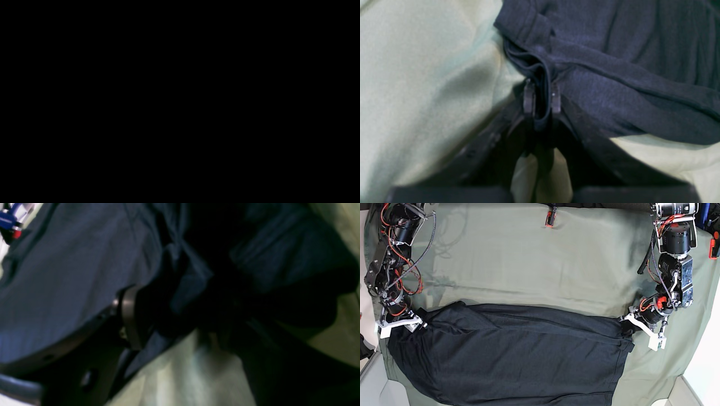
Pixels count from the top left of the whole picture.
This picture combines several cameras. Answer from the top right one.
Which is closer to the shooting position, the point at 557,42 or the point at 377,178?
the point at 377,178

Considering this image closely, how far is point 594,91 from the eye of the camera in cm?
13.2

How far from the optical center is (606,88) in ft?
0.440

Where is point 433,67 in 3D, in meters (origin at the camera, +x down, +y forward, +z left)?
(-0.022, 0.096, 0.069)

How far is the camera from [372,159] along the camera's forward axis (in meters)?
0.082

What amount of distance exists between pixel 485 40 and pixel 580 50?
0.257 ft

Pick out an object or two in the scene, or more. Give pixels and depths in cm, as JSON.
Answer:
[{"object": "shirt", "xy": [612, 84], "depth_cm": 13.8}]

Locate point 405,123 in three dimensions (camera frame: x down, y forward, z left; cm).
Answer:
(1.2, 8.9, 8.1)

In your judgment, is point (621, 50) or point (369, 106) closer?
point (369, 106)

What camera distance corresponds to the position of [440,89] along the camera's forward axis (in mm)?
93

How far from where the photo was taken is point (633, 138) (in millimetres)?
144

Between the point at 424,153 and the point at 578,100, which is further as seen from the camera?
the point at 578,100

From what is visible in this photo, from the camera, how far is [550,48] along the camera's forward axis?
0.126m

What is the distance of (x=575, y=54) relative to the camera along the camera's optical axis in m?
0.133

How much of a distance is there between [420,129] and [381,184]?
0.116 feet

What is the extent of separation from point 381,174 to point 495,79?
85 millimetres

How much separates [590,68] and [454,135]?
117 mm

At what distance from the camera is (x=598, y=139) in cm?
6.6
